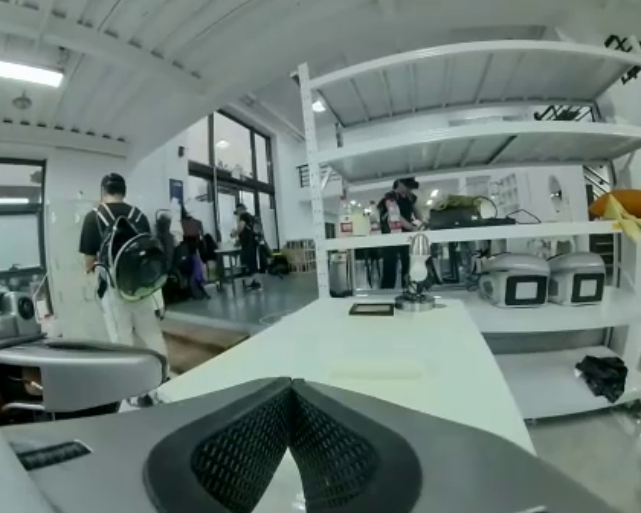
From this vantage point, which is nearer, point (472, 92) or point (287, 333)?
point (287, 333)

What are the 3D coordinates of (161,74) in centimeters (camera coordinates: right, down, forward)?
(-138.5, -166.8, 146.4)

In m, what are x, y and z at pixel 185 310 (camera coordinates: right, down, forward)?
(-1.702, 0.690, 2.577)

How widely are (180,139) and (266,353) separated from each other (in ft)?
14.90

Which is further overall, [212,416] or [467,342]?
[467,342]

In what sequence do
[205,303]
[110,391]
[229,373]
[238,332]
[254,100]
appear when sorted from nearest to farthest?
[110,391], [229,373], [238,332], [205,303], [254,100]

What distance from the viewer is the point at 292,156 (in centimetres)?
615.2

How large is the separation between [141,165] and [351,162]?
346.0cm

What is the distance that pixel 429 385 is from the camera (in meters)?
0.34

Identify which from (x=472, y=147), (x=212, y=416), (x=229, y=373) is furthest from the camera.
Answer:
(x=472, y=147)

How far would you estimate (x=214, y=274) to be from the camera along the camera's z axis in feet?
12.60

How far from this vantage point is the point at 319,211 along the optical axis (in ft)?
3.43

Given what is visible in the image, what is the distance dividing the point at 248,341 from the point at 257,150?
609.7 cm

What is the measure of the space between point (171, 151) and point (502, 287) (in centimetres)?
460.9

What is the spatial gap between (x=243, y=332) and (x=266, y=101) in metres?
5.33

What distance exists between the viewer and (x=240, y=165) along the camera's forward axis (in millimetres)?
5167

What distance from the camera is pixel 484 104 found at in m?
1.19

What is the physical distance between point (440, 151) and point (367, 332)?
0.99 metres

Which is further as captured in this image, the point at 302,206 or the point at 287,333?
the point at 302,206

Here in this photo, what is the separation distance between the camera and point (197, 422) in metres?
0.06

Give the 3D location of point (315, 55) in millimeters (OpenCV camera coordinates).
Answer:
(-7, -1703, 1604)

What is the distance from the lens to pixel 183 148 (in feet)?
11.73

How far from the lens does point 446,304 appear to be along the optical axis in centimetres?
76.6
